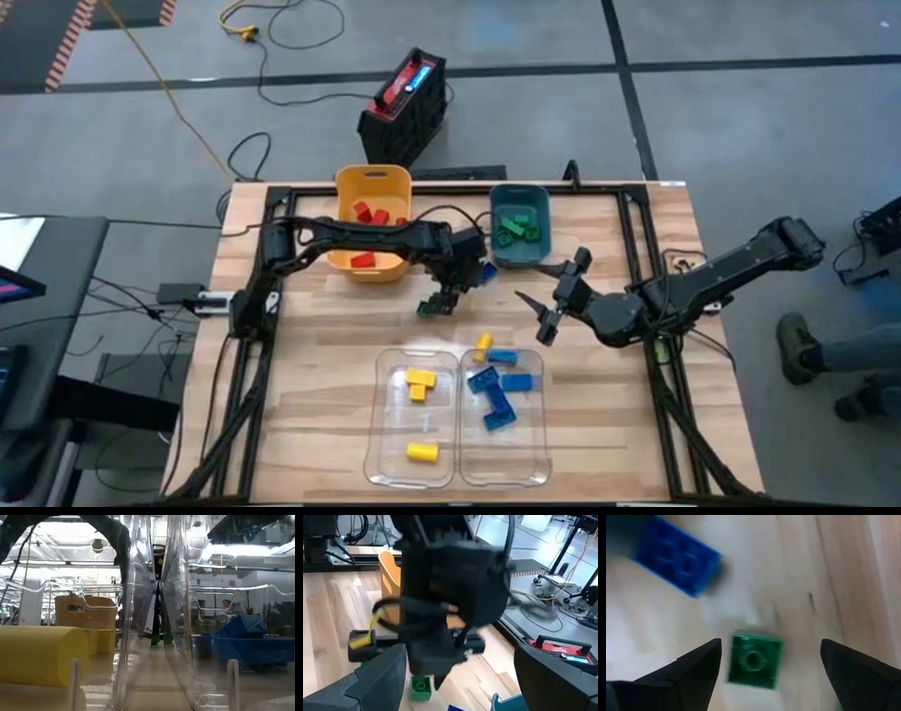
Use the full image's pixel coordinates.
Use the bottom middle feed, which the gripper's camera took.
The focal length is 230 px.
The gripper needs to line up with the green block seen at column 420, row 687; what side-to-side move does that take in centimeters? 3.9 cm to the left
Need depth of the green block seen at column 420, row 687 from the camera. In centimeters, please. about 35.7 cm
